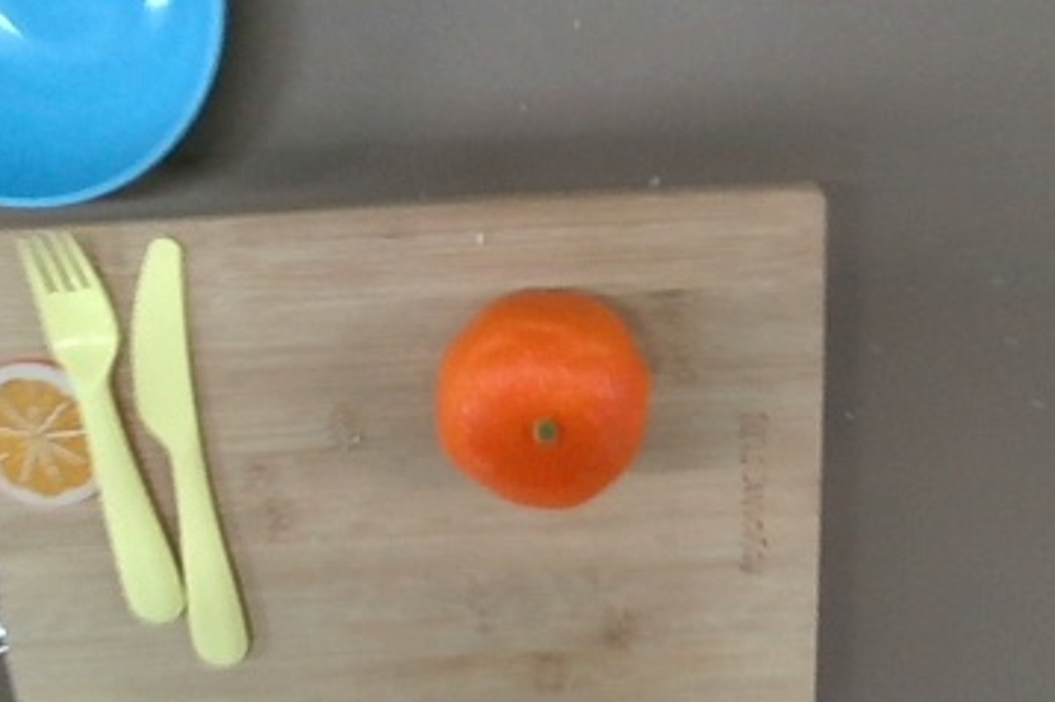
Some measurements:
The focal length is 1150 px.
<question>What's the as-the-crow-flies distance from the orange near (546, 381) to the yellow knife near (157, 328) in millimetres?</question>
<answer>About 151 mm</answer>
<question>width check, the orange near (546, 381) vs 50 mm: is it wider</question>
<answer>Yep</answer>
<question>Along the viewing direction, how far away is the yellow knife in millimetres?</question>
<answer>About 411 mm</answer>
